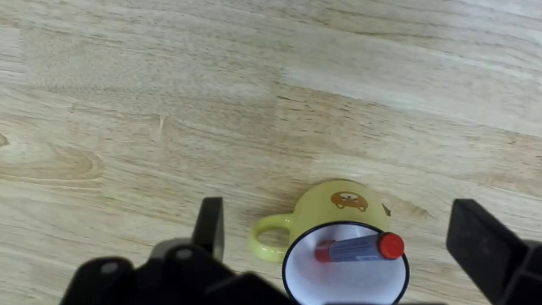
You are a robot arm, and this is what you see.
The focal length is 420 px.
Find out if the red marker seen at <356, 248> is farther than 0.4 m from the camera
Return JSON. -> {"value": false}
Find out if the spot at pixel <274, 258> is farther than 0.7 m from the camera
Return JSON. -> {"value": false}
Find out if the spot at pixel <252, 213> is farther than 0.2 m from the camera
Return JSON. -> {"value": true}
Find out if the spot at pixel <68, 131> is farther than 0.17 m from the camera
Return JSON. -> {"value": true}
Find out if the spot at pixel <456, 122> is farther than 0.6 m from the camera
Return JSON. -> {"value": false}
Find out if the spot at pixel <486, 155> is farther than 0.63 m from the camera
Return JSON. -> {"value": false}
